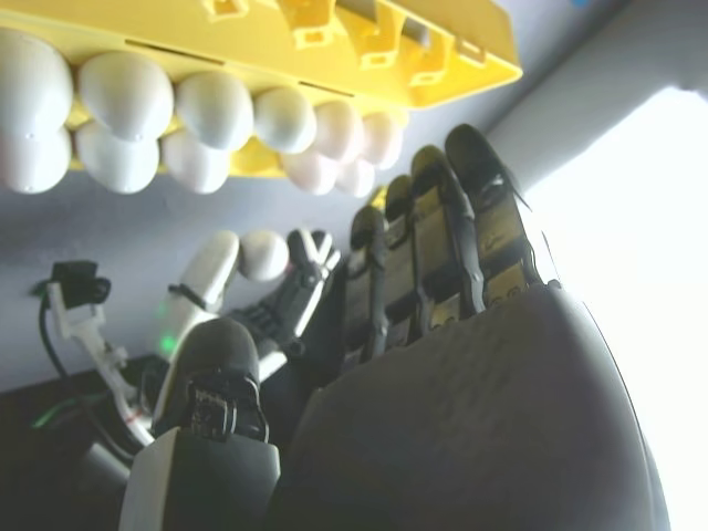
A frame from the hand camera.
Tell me how far into the scene the spot at pixel <153, 77> sits, measured from the camera.
[1] 3.0 inches
[2] 14.1 inches
[3] 6.5 inches
-> 3
Estimate depth: the spot at pixel <90, 72>.
[1] 6.1 inches
[2] 11.9 inches
[3] 23.3 inches
-> 1
Distance of the spot at pixel <516, 139> relative to the spot at pixel <300, 186>?
[1] 10.0 inches
[2] 19.1 inches
-> 1
Find the distance between the spot at pixel <272, 204> and the camera.
[1] 35.3 inches
[2] 22.7 inches
[3] 14.6 inches
[4] 55.0 inches
-> 3
The spot at pixel <691, 353> or the spot at pixel <516, 139>: which one is nearer the camera?
[1] the spot at pixel <691, 353>
[2] the spot at pixel <516, 139>
-> 1
